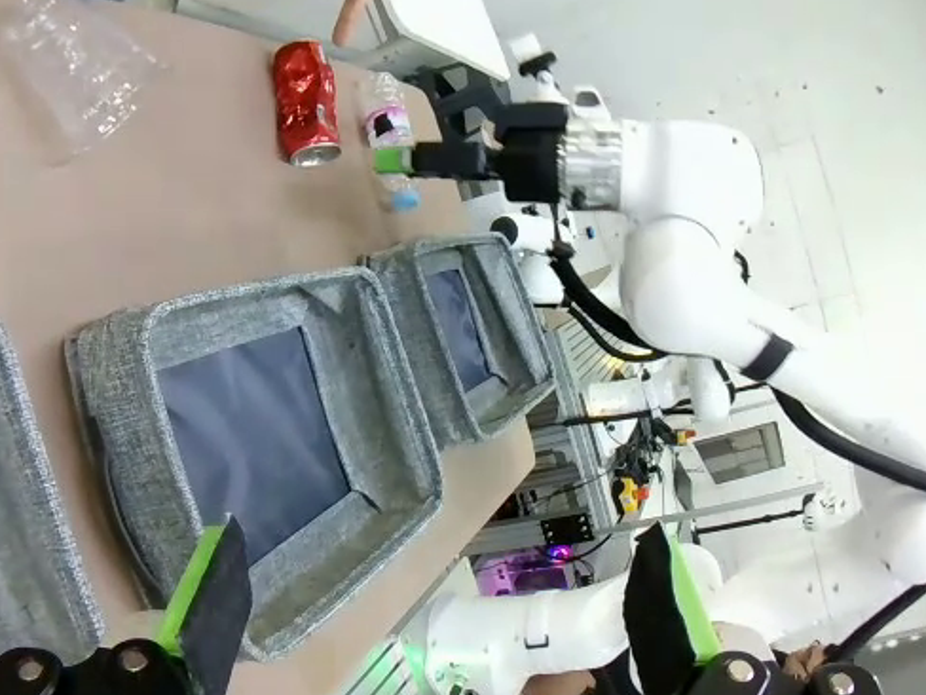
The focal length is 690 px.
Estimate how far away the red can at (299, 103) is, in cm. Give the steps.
True span ≈ 5.6 cm
Opposite edges: (277, 105), (334, 100)
Span in the image = √((334 − 277)² + (105 − 100)²) = 57 px
Distance = focal length × true span / span in the image = 690 × 5.6 / 57 = 67.8 cm
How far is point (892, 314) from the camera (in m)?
2.934
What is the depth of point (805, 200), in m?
3.005
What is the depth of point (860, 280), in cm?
297.2
